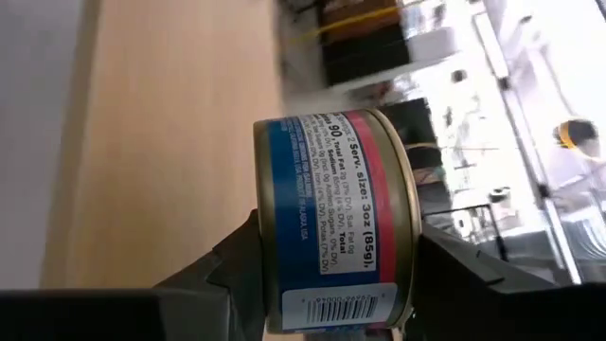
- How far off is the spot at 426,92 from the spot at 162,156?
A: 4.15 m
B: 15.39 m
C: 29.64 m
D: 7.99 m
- A: 4.15 m
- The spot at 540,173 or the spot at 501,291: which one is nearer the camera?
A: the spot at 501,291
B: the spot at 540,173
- A: the spot at 501,291
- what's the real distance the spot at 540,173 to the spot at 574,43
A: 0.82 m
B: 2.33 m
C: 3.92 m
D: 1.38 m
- D: 1.38 m
